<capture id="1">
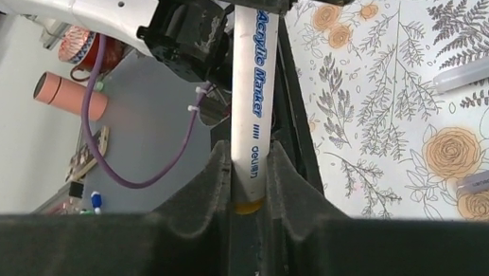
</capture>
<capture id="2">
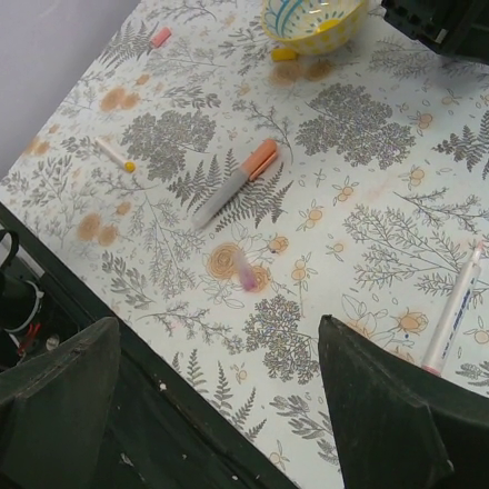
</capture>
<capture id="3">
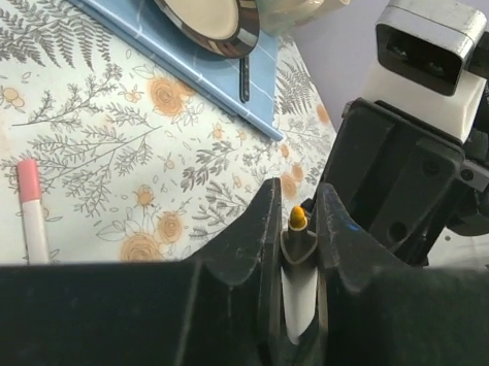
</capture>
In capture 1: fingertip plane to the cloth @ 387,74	15.8 centimeters.
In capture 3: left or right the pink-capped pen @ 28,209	Left.
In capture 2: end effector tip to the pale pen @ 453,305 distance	23.9 centimeters.
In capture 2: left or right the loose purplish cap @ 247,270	Right.
